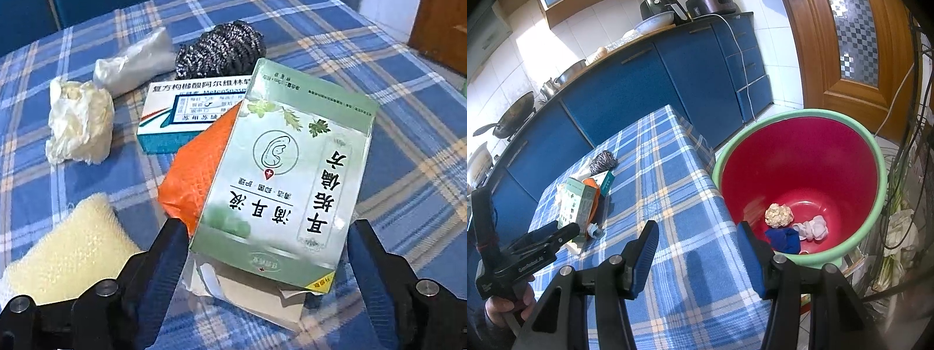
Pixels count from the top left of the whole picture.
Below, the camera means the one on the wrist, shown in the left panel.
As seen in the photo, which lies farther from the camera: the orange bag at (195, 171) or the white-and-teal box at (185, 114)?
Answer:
The white-and-teal box
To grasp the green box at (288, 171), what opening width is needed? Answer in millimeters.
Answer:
55 mm
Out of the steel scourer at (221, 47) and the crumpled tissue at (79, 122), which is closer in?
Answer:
The crumpled tissue
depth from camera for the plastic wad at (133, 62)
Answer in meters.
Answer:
0.212 m
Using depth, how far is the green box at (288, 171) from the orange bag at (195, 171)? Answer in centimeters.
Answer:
5.0 cm
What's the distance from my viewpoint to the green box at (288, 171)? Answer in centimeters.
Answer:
12.1 cm
